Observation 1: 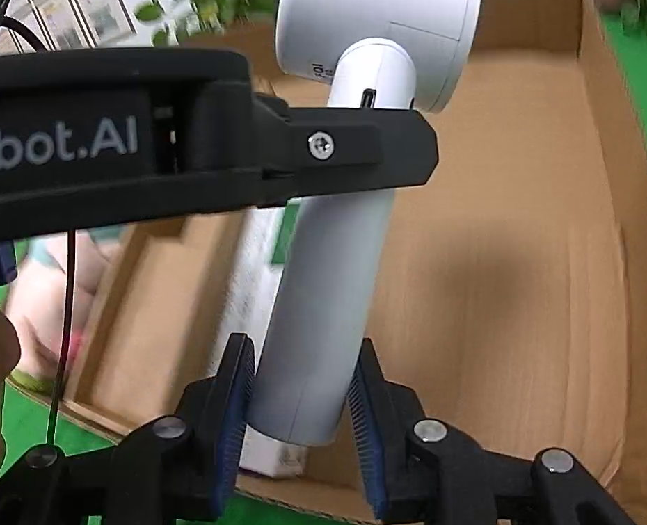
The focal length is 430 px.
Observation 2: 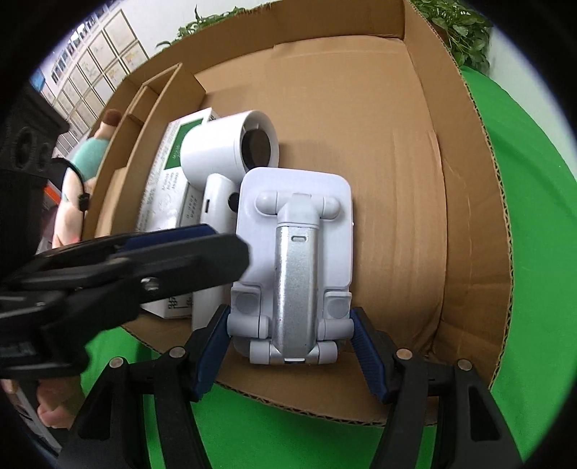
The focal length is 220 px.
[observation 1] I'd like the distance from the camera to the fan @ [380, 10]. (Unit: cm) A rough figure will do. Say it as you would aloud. Ten centimetres.
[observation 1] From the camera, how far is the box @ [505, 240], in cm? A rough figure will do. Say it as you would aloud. Twenty-four centimetres.
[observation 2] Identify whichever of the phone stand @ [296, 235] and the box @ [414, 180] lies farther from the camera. The box.
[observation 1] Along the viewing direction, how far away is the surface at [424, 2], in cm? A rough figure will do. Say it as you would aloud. Ten centimetres.
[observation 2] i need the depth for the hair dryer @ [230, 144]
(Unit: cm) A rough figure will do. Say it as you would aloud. Twelve centimetres.
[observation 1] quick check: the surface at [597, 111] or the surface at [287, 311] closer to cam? The surface at [287, 311].
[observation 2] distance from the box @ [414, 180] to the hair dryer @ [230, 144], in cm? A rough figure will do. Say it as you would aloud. Twelve centimetres.
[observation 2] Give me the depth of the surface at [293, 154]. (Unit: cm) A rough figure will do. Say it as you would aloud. Sixteen centimetres.
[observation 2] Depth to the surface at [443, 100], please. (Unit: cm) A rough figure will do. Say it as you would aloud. Eleven centimetres.
